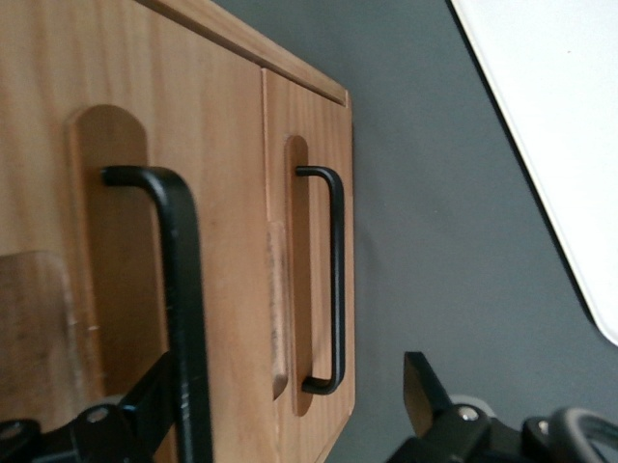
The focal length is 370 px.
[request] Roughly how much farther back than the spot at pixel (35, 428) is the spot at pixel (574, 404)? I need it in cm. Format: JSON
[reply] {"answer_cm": 23.5}
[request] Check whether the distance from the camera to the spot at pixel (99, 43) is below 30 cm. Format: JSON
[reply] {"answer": true}
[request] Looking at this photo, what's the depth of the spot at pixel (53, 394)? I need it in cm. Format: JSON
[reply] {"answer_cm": 11.5}
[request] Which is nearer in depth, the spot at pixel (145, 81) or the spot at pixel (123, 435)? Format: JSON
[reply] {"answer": "spot at pixel (123, 435)"}
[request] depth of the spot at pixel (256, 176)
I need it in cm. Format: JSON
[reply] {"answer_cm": 21.3}
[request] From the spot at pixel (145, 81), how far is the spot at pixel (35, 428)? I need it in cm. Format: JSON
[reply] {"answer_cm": 11.9}
